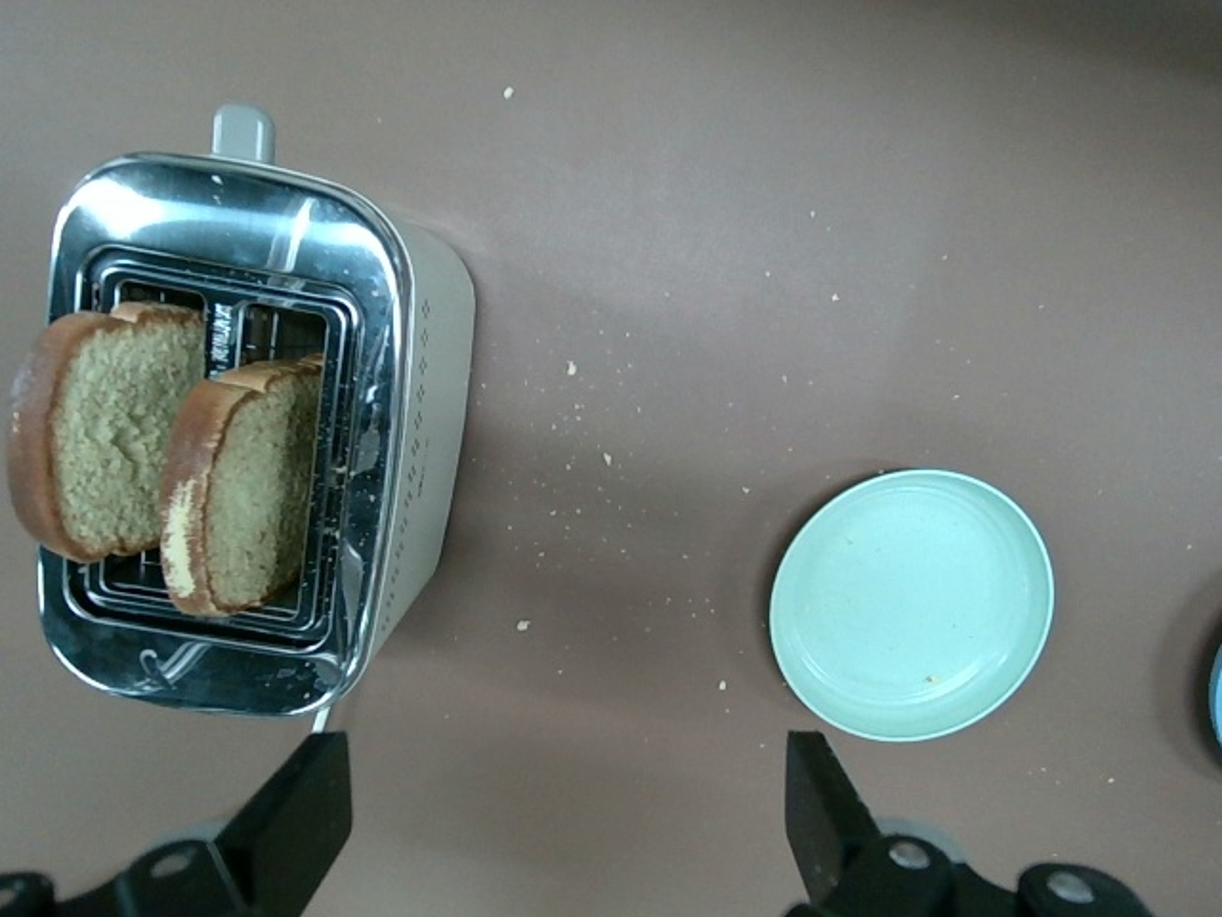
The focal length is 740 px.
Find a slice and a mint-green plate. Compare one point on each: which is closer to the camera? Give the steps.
Slice: at (104, 383), depth ≈ 28.7 cm
Mint-green plate: at (913, 587), depth ≈ 52.5 cm
Depths: 28.7 < 52.5
Closer to the camera: slice
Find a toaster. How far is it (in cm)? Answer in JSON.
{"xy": [294, 268], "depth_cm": 30.6}
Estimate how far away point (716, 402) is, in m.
0.503
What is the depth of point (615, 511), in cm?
51.5
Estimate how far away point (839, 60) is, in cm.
46.5
